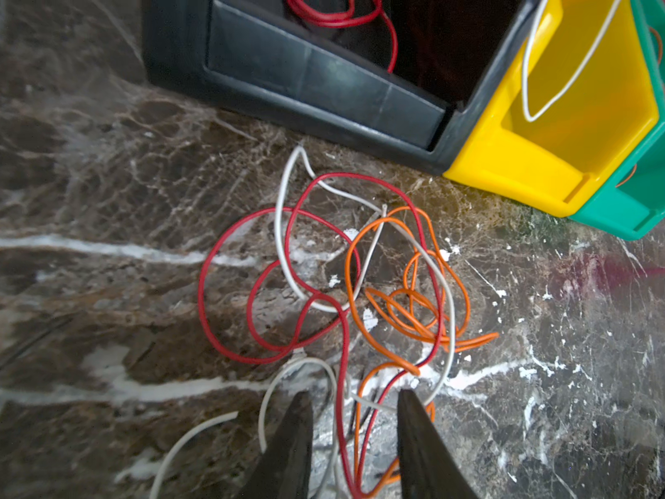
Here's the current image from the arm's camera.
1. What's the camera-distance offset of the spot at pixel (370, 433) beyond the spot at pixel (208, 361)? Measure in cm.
2.1 cm
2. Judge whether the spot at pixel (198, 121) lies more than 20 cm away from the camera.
No
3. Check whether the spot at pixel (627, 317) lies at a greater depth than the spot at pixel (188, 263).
Yes
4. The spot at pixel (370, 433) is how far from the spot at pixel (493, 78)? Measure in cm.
15.0 cm
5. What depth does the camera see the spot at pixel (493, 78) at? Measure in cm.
10.7 cm
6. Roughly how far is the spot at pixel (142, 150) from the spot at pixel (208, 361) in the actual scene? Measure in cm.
7.4 cm
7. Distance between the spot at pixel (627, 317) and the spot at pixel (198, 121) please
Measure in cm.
40.1 cm
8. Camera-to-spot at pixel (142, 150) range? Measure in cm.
10.6 cm
